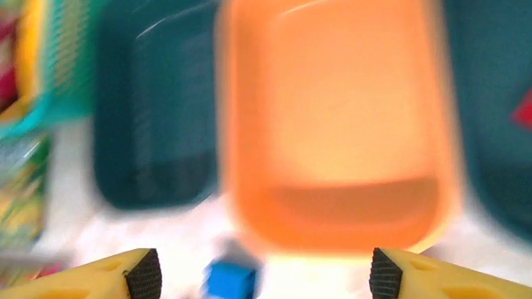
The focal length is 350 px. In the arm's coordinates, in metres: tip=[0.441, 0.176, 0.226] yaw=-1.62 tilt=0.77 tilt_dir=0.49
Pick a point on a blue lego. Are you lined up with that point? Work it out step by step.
Blue lego: at (230, 281)
Going straight down, the gripper lands at: (381, 221)
Error right in the picture ≈ -0.127 m
Error up in the picture ≈ -0.052 m
Picture right, in the arm's axes = (cos(yaw), sin(yaw)) = (cos(-1.62), sin(-1.62)) = (-0.049, -0.999)
Picture up, in the arm's axes = (-sin(yaw), cos(yaw)) = (0.999, -0.049)
Move = error right × picture right + error up × picture up = -0.127 × (-0.049, -0.999) + (-0.052) × (0.999, -0.049) = (-0.046, 0.129) m
New position = tip + move = (0.441, 0.176) + (-0.046, 0.129) = (0.395, 0.305) m
Distance to move = √((-0.046)² + 0.129²) = 0.137 m
Lined up (within 0.02 m)? 0.137 ≥ 0.02, so no
